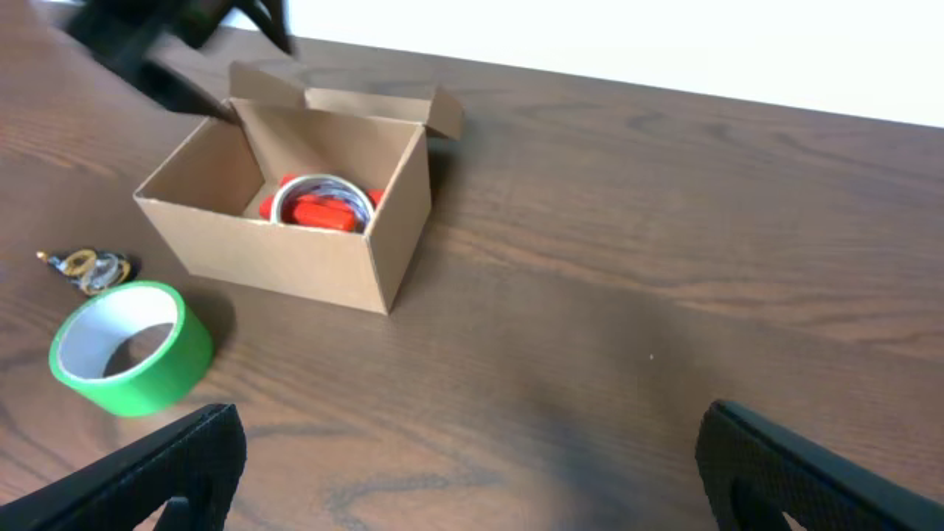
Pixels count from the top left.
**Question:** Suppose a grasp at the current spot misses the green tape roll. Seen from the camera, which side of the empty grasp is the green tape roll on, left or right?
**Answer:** left

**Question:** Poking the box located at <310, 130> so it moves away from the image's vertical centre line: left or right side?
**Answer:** right

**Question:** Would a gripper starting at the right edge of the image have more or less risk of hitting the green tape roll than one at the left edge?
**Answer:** less

